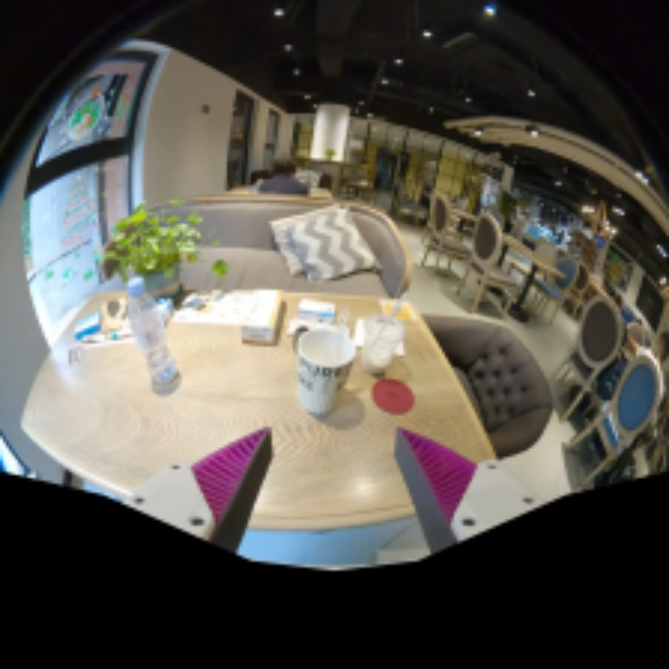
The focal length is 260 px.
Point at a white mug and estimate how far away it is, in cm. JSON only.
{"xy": [324, 368], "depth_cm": 37.2}
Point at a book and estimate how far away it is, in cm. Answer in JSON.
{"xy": [246, 315], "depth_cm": 56.5}
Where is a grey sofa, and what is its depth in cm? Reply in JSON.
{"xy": [240, 243], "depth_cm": 149.2}
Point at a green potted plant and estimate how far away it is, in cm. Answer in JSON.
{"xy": [150, 252], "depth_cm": 50.5}
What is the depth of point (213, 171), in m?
2.526
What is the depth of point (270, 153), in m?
4.595
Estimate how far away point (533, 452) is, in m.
1.141
